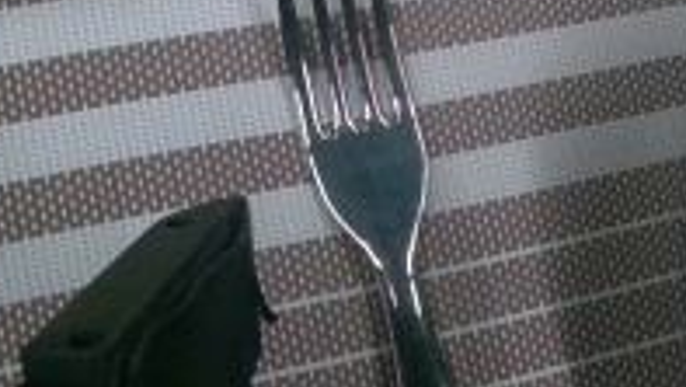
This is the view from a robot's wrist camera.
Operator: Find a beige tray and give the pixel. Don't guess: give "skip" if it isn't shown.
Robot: skip
Operator: Compute the depth of the striped placemat at (74, 127) in camera coordinates. No need to be exact. Reply in plain English. Don't guess: give "skip" if it isn't shown.
Robot: The z-distance from the camera to the striped placemat at (74, 127) is 16 cm.
Operator: Compute the norm of the vector from point (489, 364) to point (325, 74). No need to be exact. Reply in plain English.
Robot: Point (489, 364) and point (325, 74) are 7 cm apart.
Operator: Point to the fork, then give the depth in cm. Don't guess: give "skip" if it isn't shown.
Robot: (377, 196), 16 cm
Operator: So how far away from us is point (638, 360) in this picture? No need to be exact. Reply in plain English.
Robot: From where the picture was taken, point (638, 360) is about 15 cm away.
